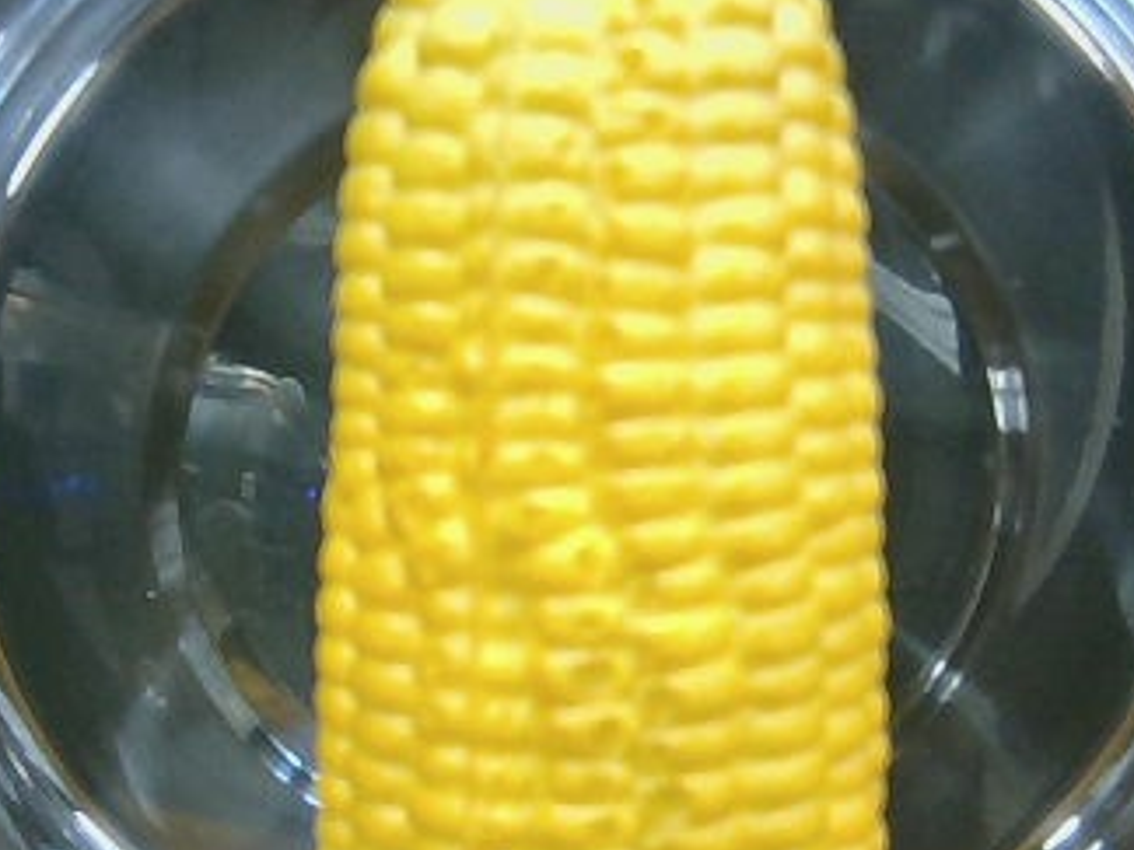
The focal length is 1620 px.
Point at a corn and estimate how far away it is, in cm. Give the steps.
Position in the image: (607, 624)
Endpoints: (323, 580), (883, 580)
Size in the image = 883 - 323 = 560 px
True size ≈ 4.4 cm
Depth = focal length × true size / size in the image = 1620 × 4.4 / 560 = 12.7 cm
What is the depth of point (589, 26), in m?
0.111
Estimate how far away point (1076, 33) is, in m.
0.206
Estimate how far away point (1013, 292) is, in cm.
23.7
